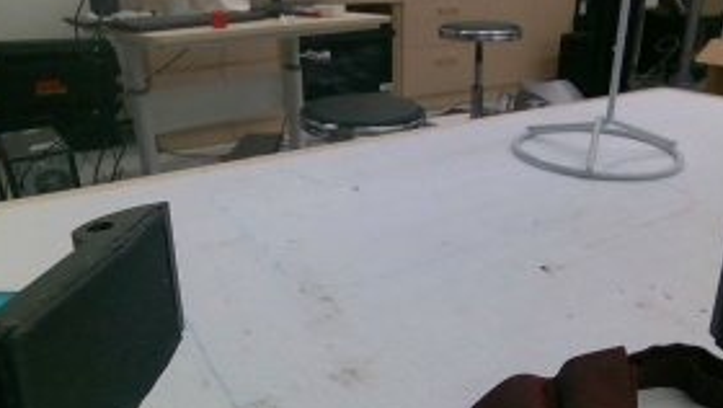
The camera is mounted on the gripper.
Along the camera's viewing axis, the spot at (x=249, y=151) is 2.5 meters out.
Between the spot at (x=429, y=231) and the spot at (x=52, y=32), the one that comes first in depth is the spot at (x=429, y=231).
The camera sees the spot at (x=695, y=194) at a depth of 0.4 meters.
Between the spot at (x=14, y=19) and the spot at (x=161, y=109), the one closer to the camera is the spot at (x=161, y=109).
